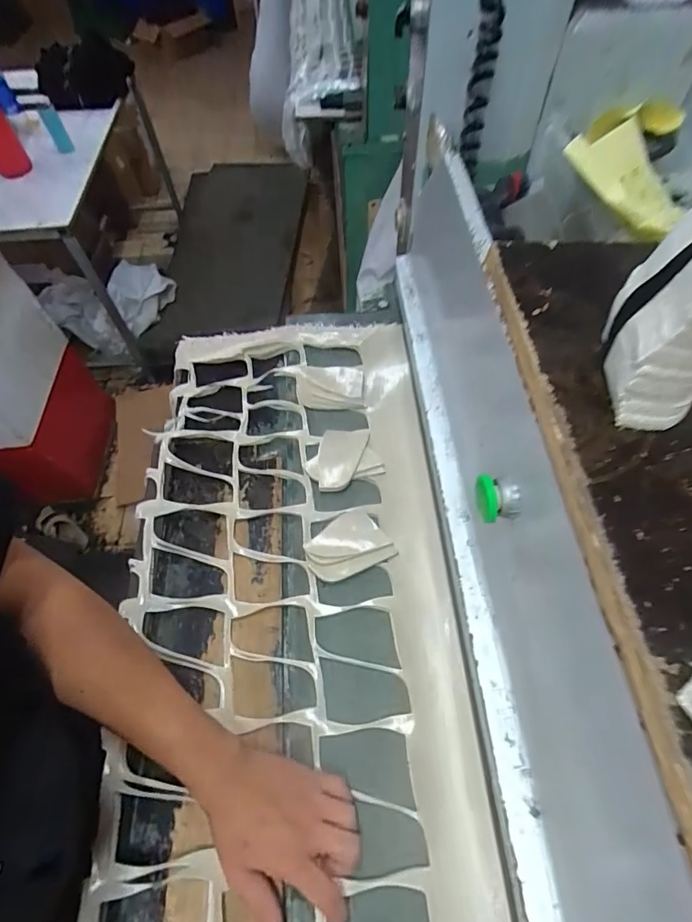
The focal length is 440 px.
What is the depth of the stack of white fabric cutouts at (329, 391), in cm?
68.3
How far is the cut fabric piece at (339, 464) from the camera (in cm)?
60.7
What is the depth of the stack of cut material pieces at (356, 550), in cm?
54.2
